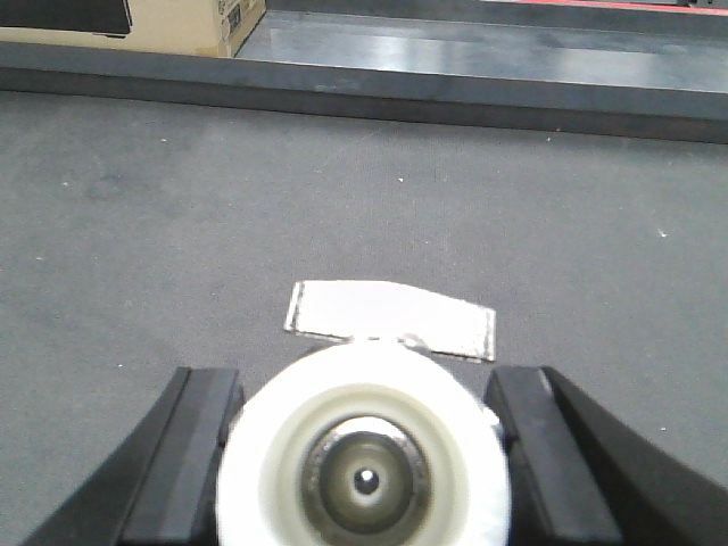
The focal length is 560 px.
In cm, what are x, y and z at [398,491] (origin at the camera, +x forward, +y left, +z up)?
(8.8, -0.5, -3.7)

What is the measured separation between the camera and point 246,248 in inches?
24.73

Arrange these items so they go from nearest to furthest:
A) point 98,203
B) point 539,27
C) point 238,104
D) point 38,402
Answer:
1. point 38,402
2. point 98,203
3. point 238,104
4. point 539,27

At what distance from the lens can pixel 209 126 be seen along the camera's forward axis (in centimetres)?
77.2

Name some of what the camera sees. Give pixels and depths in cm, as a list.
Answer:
- pale round valve [362, 456]: 9.1 cm

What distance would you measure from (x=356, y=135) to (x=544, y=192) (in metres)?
0.257

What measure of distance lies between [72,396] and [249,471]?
1.614ft

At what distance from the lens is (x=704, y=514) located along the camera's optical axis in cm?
6.6

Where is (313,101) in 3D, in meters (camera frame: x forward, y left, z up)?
(0.785, 0.070, 0.213)

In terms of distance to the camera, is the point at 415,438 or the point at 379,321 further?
the point at 379,321

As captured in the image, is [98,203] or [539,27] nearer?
[98,203]

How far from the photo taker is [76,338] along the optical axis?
54.6 cm

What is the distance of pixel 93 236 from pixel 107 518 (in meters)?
0.629

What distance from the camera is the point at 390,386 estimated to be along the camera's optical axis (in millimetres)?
96

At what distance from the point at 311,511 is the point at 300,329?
0.067m

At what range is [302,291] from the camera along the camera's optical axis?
15.8cm

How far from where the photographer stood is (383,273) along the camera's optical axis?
608mm

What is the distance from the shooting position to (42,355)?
21.00 inches
